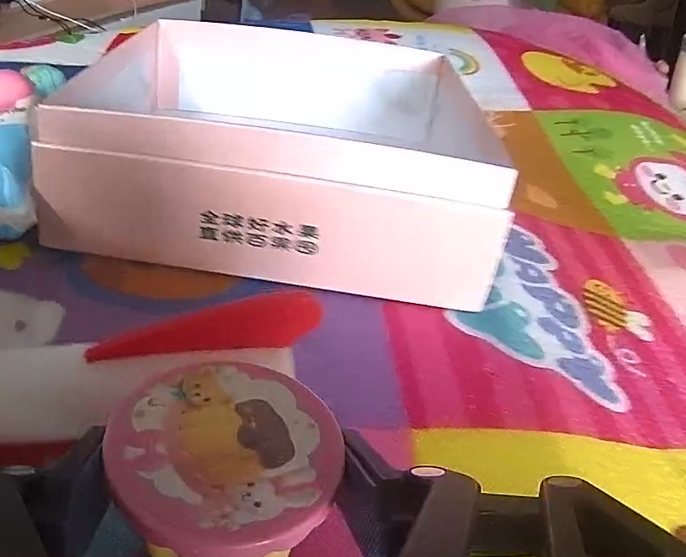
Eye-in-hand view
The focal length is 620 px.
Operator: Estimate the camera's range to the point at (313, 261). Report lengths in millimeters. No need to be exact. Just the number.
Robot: 261
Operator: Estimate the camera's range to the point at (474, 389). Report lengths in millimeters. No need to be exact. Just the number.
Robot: 235
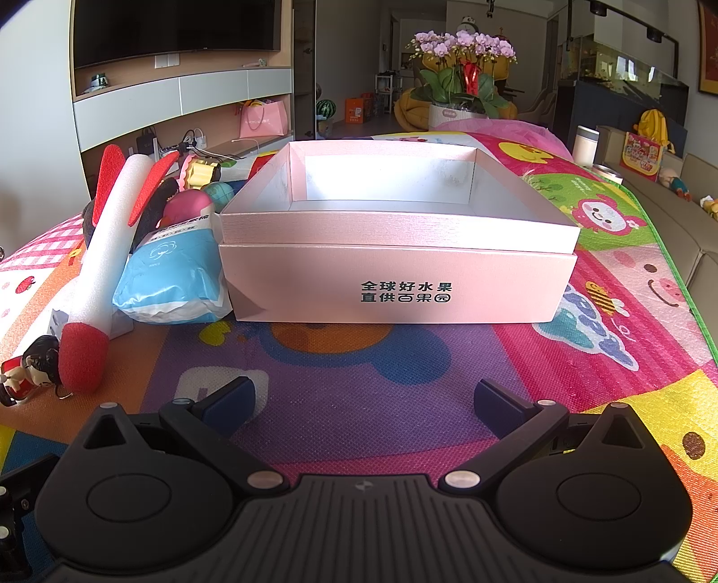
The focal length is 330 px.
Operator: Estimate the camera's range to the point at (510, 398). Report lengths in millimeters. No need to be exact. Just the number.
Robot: 100
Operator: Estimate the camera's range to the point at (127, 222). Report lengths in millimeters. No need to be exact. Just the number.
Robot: 171
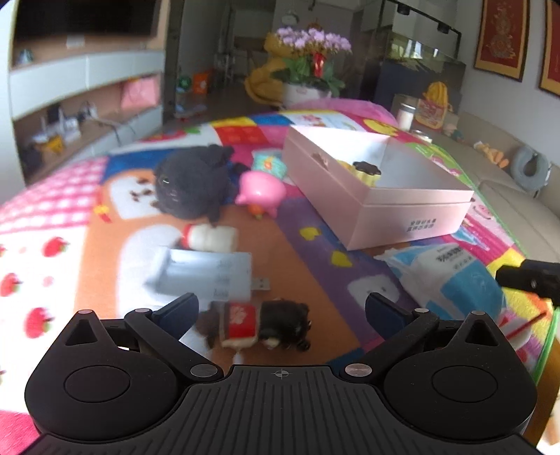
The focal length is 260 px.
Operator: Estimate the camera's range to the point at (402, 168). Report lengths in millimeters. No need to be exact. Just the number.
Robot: 399
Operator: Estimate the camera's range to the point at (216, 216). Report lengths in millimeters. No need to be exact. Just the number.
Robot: 238
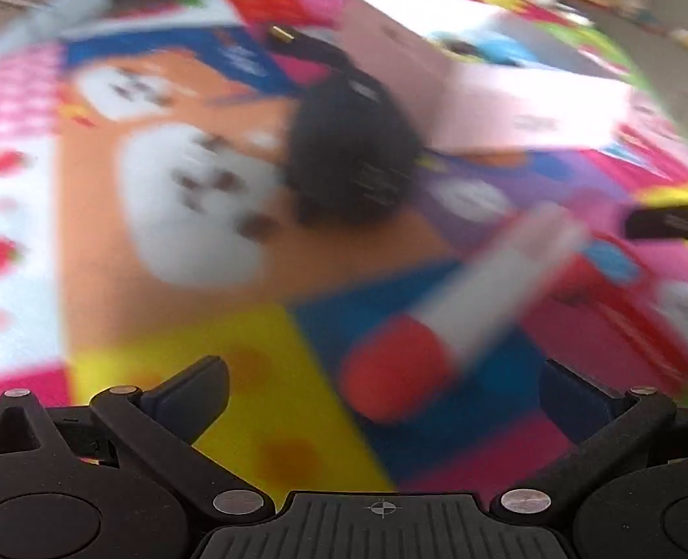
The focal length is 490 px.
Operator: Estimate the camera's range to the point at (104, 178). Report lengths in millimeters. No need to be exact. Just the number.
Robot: 257
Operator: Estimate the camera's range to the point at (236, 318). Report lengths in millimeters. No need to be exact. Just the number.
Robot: 205
